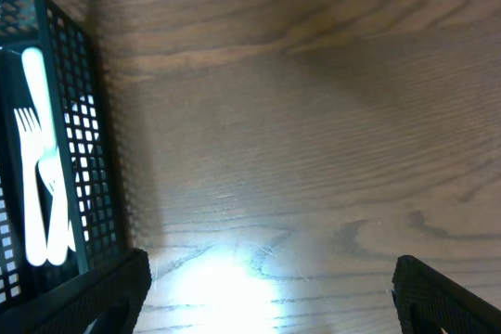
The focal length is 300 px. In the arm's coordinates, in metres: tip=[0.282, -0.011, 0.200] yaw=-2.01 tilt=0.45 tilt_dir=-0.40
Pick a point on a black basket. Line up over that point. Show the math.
Black basket: pixel (19, 24)
Spot straight below the gripper: (273, 203)
Error right in the image ~ -0.245 m
Error up in the image ~ 0.172 m
Image right, in the arm's axes = (cos(yaw), sin(yaw)) = (cos(-2.01), sin(-2.01)) = (-0.425, -0.905)
Image up, in the arm's axes = (-sin(yaw), cos(yaw)) = (0.905, -0.425)
Move = error right * image right + error up * image up = -0.245 * (-0.425, -0.905) + 0.172 * (0.905, -0.425) = (0.260, 0.149) m
New position = tip + move = (0.282, -0.011) + (0.260, 0.149) = (0.542, 0.138) m
Length of the move = sqrt(0.260**2 + 0.149**2) = 0.300 m
Lined up to begin with (within 0.02 m)? 0.300 >= 0.02, so no
